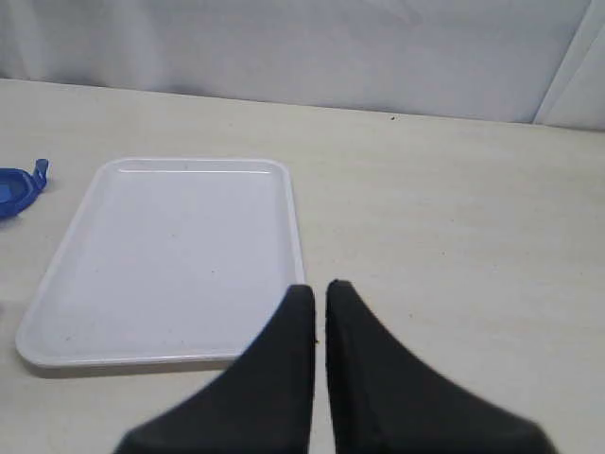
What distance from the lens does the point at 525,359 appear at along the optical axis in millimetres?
322

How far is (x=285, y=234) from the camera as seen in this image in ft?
1.334

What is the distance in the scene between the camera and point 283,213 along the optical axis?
43.0 centimetres

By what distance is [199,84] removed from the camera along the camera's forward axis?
62.2 cm

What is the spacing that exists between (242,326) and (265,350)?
0.256 metres

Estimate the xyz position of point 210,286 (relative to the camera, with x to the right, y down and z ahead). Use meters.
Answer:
(-0.070, 0.060, 0.356)

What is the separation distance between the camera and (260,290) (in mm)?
355

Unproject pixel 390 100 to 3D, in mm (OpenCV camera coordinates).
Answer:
(118, -141, 617)

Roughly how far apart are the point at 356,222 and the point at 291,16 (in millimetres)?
279

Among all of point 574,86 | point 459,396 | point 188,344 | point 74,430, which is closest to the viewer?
point 459,396

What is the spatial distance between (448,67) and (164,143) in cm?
35.7

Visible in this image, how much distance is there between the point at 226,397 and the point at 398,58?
0.572m

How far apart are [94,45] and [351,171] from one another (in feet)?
1.220

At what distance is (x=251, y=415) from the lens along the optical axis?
0.059 m

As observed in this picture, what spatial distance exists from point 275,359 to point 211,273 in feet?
0.975

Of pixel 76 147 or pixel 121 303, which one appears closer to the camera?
pixel 121 303

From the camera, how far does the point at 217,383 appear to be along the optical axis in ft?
0.231

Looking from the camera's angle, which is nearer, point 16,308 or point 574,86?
point 16,308

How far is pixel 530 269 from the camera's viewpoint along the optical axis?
396 mm

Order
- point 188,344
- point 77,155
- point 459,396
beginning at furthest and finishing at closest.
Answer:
point 77,155 → point 188,344 → point 459,396

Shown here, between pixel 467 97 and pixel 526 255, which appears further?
pixel 467 97

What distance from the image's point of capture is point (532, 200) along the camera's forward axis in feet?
1.574

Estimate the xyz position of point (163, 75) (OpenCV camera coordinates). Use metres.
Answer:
(-0.182, -0.175, 0.618)
